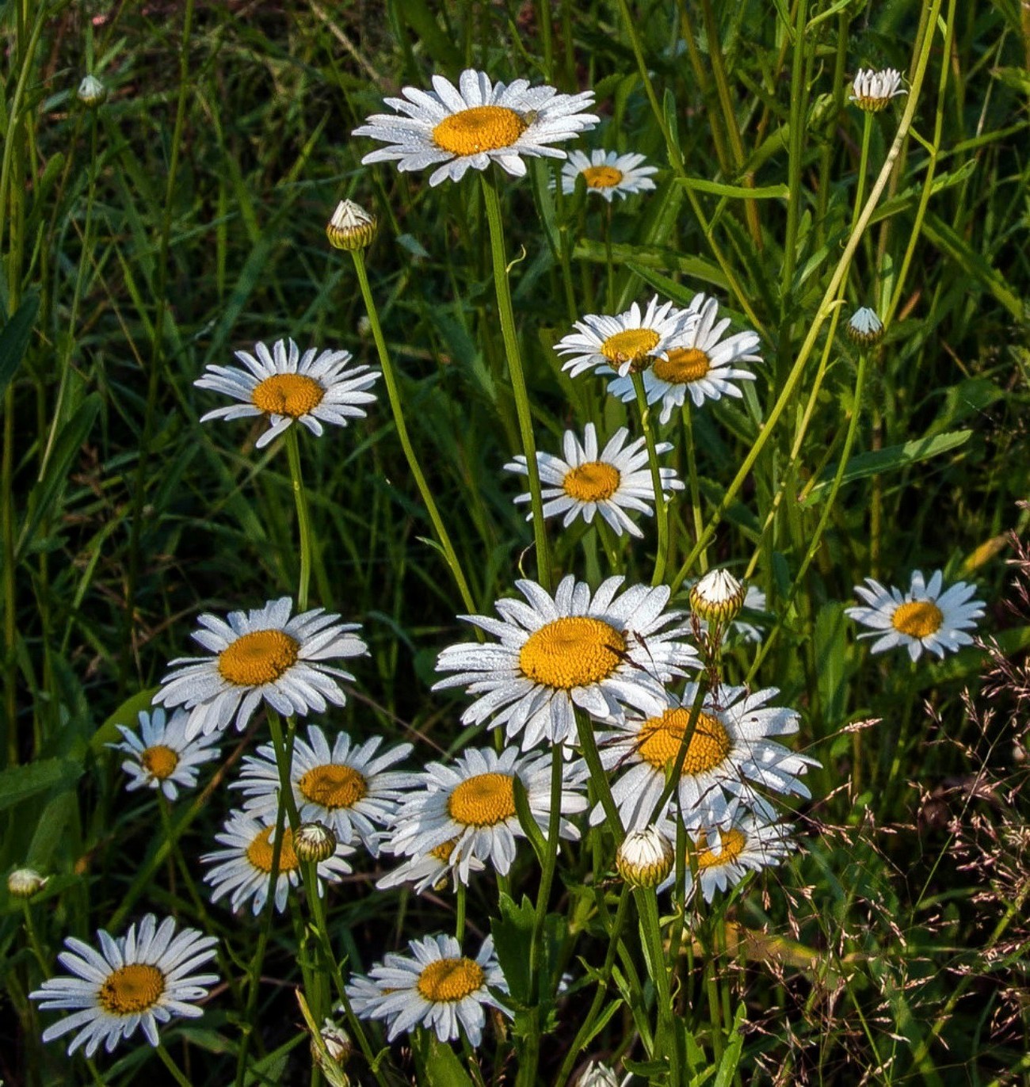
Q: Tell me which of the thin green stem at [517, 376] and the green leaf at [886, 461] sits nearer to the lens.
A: The thin green stem.
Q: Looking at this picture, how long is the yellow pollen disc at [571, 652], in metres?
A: 0.020m.
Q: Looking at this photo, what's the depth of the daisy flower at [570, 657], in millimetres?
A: 409mm.
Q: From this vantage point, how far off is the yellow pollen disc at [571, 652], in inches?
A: 16.2in.
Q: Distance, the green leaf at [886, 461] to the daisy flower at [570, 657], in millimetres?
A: 142mm.
